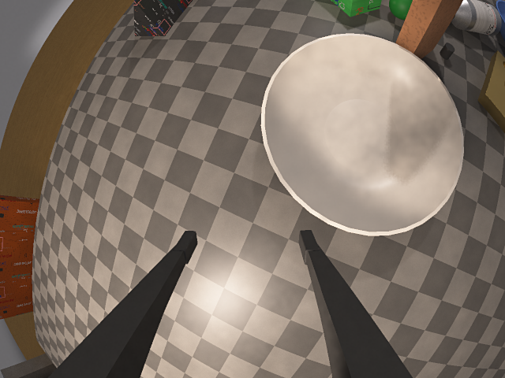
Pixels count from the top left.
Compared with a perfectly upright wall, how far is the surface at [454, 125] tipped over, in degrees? 25
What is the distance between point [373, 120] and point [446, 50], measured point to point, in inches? 6.3
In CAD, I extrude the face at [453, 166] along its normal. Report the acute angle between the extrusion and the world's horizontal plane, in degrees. 25
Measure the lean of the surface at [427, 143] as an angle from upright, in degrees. 52
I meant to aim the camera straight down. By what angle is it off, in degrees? 15
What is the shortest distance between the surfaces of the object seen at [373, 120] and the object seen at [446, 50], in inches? 3.6
